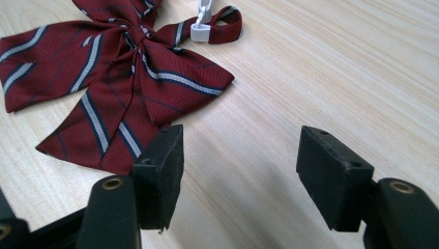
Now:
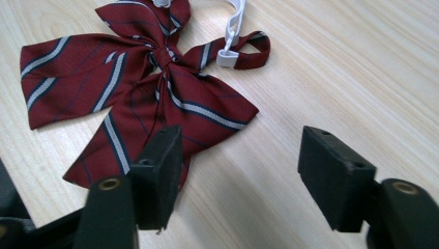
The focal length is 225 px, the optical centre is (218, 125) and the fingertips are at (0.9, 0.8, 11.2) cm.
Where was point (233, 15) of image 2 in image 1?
out of view
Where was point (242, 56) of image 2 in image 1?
[214, 28]
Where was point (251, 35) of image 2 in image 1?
[222, 11]
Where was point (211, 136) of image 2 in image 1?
[188, 102]
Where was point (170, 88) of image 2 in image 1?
[145, 61]
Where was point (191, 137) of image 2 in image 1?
[167, 104]
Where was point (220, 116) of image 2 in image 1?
[195, 83]
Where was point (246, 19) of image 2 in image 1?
[217, 1]
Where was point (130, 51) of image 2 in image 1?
[106, 32]
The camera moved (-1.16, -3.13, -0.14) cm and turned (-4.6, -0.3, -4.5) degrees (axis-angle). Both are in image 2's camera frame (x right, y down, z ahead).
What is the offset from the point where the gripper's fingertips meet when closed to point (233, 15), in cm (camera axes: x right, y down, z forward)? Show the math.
Match in image 1: out of view, so can't triangulate
Estimated depth ≈ 15.6 cm
Right of the camera = (x − centre x) × depth ÷ focal length = (233 − 218) × 15.6 ÷ 225 = 1.0 cm
Down from the camera = (y − centre y) × depth ÷ focal length = (15 − 125) × 15.6 ÷ 225 = -7.6 cm
Offset = (right, down, depth) − fingertips = (1.0, -7.6, 15.6) − (0.9, 0.8, 11.2) = (0.1, -8.4, 4.4) cm
Would the fingertips close on that exact spot? no
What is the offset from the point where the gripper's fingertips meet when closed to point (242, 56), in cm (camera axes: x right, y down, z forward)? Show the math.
Match in image 1: (214, 28)
Lens distortion: small
Without the rotation = (214, 28) rotated by (4.6, 0.3, 4.5) degrees = (224, 6)
Parallax in y = 6 − 56 = -50 px
Pixels from centre = 6 − 125 = -119 px
Depth = (focal length × move down − pixels from centre × move ahead) ÷ parallax = (225 × (-3.13) − (-119) × (-0.14)) ÷ (-50) = (-704.25 − 16.66) ÷ (-50) = -720.91 ÷ (-50) = 14.4 cm
Right of the camera = (x − centre x) × depth ÷ focal length = (242 − 218) × 14.4 ÷ 225 = 1.5 cm
Down from the camera = (y − centre y) × depth ÷ focal length = (56 − 125) × 14.4 ÷ 225 = -4.4 cm
Offset = (right, down, depth) − fingertips = (1.5, -4.4, 14.4) − (0.9, 0.8, 11.2) = (0.6, -5.2, 3.2) cm
Would the fingertips close on that exact spot? no
